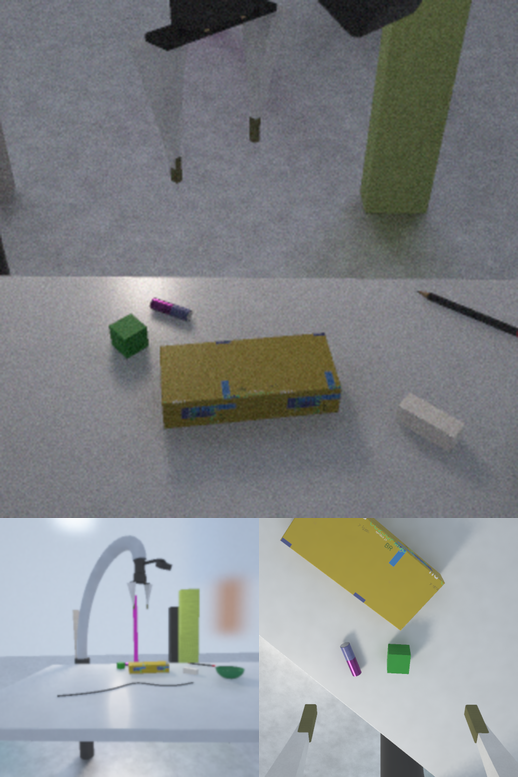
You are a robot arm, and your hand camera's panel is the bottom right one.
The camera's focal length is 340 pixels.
please estimate depth for the box @ 367,564
(in cm) Round it.
Answer:
39 centimetres.
please estimate depth for the battery @ 350,659
(in cm) Round it.
Answer:
48 centimetres.
please estimate depth for the cube @ 398,659
(in cm) Round it.
Answer:
46 centimetres.
